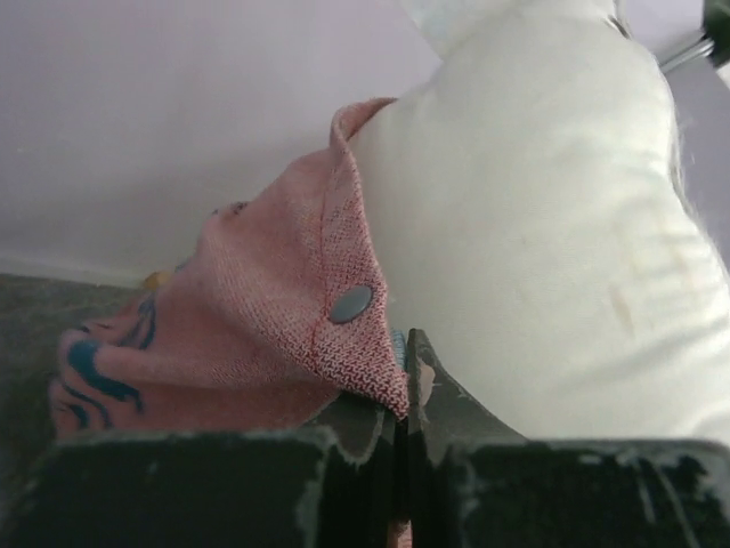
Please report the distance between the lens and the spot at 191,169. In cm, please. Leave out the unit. 65.9
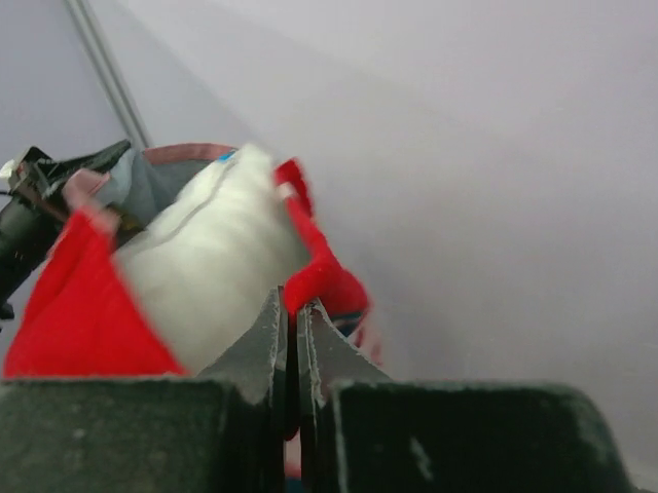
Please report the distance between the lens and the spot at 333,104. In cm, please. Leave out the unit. 60.8
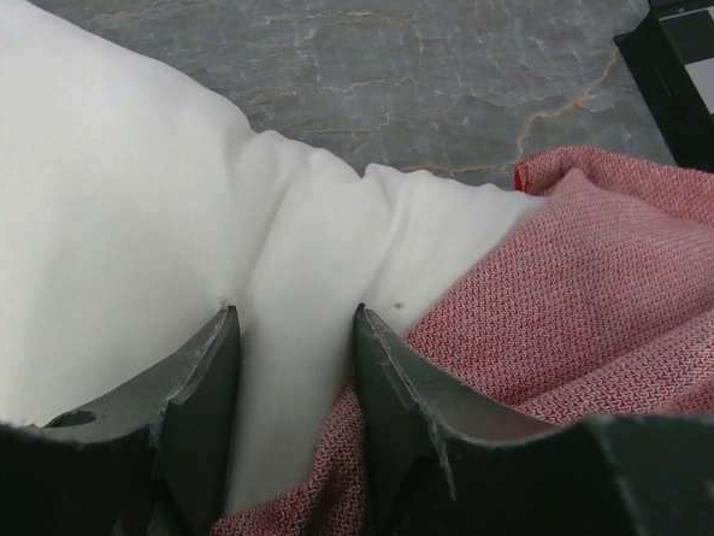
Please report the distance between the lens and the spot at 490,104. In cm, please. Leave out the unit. 36.7
